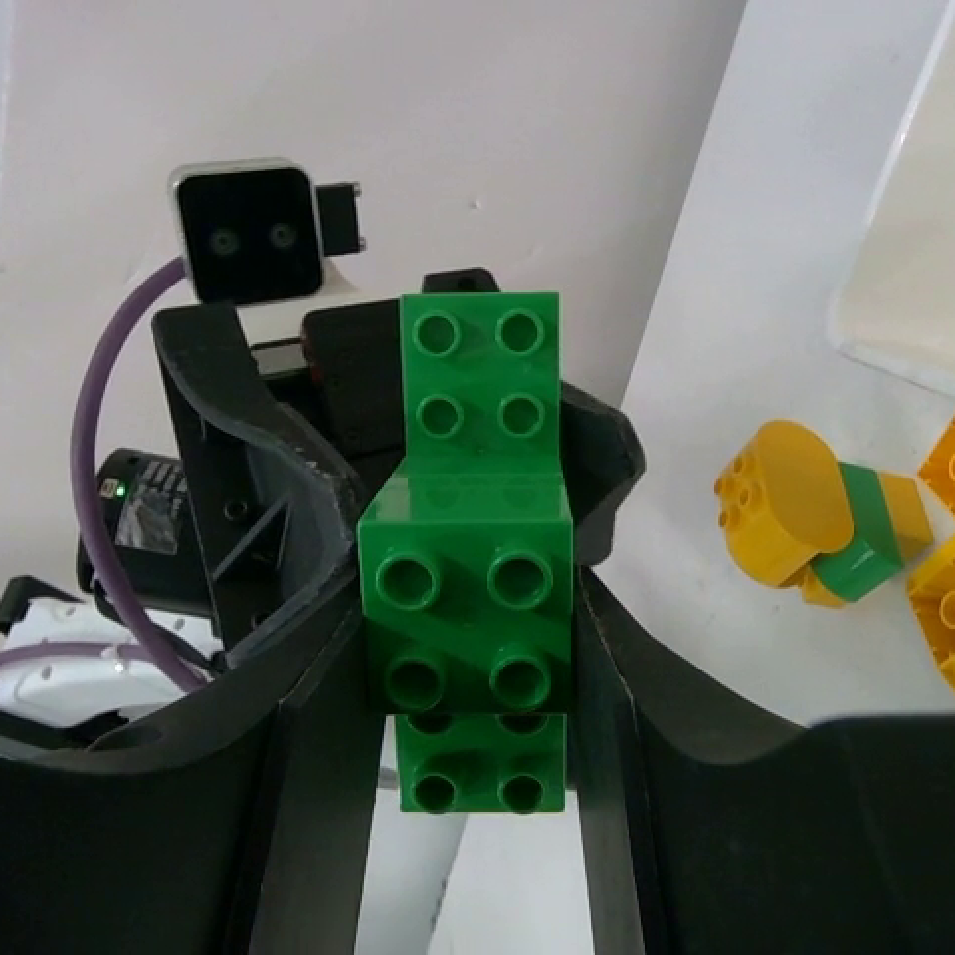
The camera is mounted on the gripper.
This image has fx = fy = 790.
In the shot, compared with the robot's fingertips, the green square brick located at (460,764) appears lower.
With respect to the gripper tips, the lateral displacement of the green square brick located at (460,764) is 0.3 cm to the left.
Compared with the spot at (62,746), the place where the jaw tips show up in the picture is higher.
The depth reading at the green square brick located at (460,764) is 13.6 cm.
